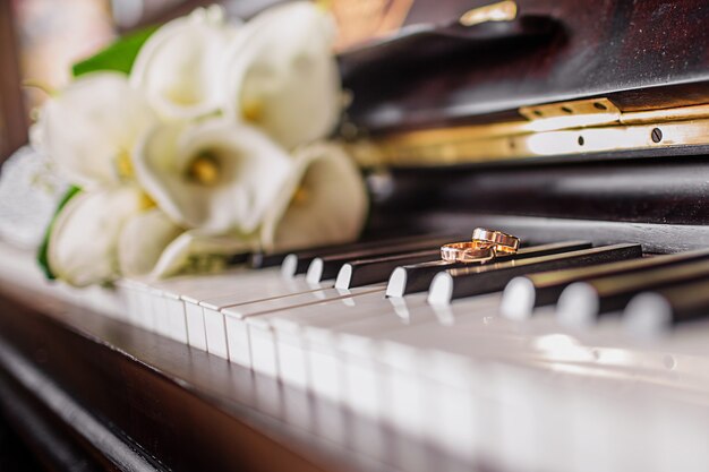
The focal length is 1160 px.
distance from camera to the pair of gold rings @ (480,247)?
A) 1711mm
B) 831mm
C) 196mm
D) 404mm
D) 404mm
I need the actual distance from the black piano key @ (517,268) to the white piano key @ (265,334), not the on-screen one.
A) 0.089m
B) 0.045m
A) 0.089m
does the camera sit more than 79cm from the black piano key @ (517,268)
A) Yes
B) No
B) No
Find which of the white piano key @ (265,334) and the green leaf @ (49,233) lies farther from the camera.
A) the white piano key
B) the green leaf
B) the green leaf
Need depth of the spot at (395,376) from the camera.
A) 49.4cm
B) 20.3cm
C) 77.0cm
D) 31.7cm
D) 31.7cm
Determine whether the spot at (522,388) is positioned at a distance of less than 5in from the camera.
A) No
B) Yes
A) No
